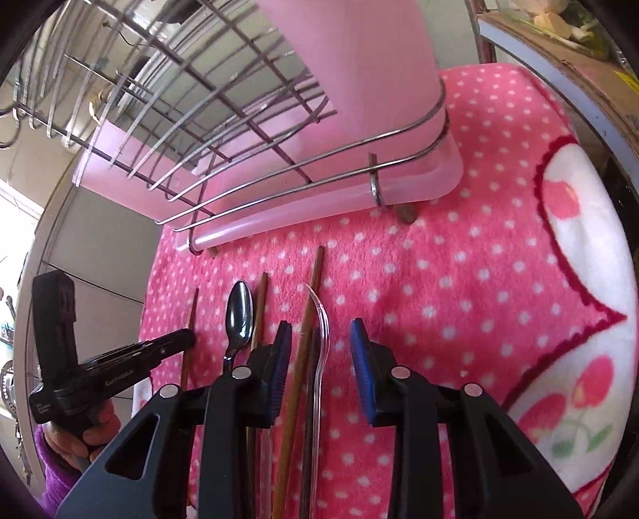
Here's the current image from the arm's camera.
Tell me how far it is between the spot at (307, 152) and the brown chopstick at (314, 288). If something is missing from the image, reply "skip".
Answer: 9.5 cm
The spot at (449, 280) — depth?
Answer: 12.1 cm
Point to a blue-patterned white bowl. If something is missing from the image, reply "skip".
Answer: skip
